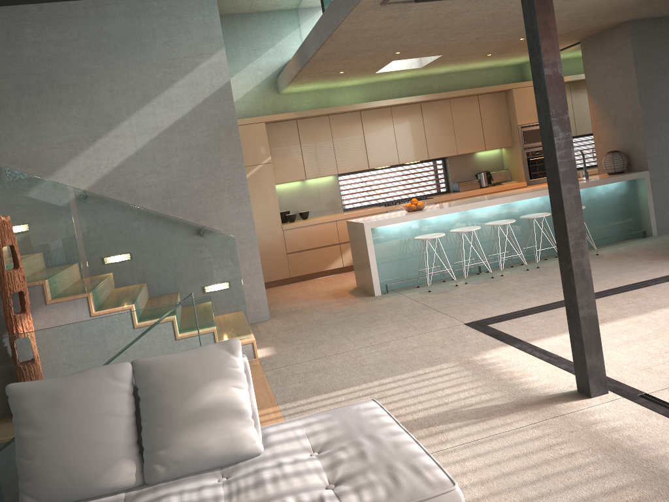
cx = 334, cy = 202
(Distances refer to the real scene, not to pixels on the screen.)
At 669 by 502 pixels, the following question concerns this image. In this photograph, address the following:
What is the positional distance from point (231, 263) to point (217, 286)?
0.24 m

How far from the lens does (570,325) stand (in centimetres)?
342

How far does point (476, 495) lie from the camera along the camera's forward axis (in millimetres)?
2580

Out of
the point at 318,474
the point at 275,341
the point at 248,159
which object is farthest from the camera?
the point at 248,159

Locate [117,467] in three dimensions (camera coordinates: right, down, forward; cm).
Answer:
(-86, 105, 230)

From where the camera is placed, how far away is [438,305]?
19.8 ft

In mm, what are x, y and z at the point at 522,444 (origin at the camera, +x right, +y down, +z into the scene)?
(963, 1238, 2951)

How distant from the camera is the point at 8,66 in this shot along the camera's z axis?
5989 mm

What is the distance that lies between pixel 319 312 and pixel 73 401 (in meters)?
4.39

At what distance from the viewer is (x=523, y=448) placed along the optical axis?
291 centimetres

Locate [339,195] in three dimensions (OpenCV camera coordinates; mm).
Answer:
(81, -112, 9593)

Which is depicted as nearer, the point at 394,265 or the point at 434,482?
the point at 434,482

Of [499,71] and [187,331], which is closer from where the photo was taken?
[187,331]

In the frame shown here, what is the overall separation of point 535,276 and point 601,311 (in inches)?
64.1

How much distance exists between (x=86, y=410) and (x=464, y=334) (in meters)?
3.35

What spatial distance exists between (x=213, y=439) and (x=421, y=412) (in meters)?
1.58

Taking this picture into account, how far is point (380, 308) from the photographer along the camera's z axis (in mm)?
6308

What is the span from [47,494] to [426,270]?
5.56 meters

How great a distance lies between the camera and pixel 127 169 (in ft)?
20.6

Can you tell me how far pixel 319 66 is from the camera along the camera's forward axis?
755 cm

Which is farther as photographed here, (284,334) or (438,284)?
(438,284)

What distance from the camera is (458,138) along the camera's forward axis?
9672 millimetres

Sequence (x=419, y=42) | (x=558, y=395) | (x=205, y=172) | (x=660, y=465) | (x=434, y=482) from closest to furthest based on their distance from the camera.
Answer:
1. (x=434, y=482)
2. (x=660, y=465)
3. (x=558, y=395)
4. (x=205, y=172)
5. (x=419, y=42)
